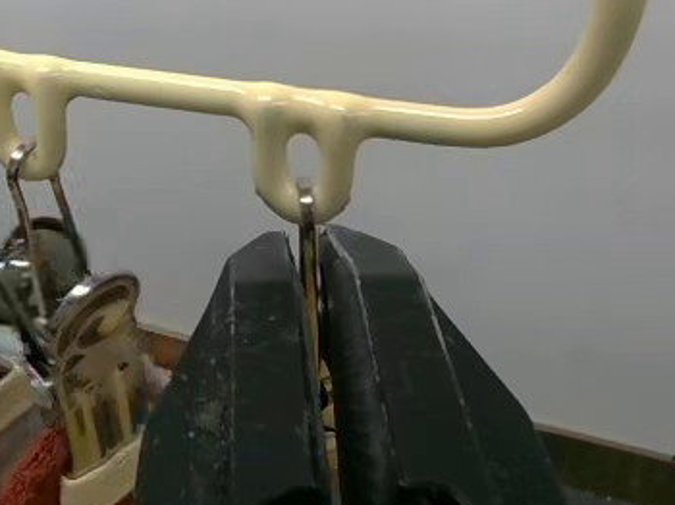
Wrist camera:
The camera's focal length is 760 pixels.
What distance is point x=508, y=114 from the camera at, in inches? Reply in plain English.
The camera sees point x=508, y=114 at a depth of 4.0 in.
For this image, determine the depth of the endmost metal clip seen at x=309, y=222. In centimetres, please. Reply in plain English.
The range from the camera to the endmost metal clip seen at x=309, y=222 is 10.4 cm.
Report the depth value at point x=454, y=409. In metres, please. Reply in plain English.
The estimated depth of point x=454, y=409 from the camera is 0.069 m.
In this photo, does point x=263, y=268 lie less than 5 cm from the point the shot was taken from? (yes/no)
no
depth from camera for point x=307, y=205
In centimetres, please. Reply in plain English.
In this image, the depth of point x=307, y=205 is roughly 10.5 cm.
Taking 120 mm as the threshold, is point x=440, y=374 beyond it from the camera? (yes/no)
no
